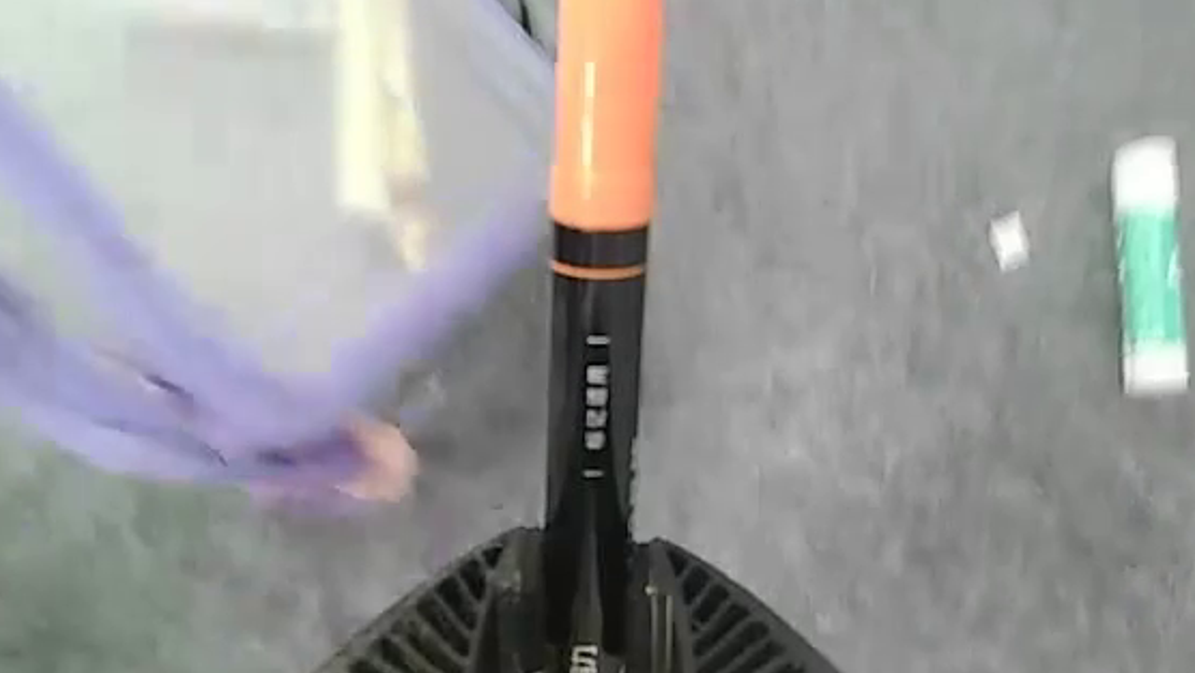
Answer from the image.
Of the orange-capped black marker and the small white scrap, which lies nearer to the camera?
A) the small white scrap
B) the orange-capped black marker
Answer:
B
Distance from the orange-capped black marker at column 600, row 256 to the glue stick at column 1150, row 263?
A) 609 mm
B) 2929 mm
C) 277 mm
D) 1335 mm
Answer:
C
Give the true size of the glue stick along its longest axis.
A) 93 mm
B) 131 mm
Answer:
A
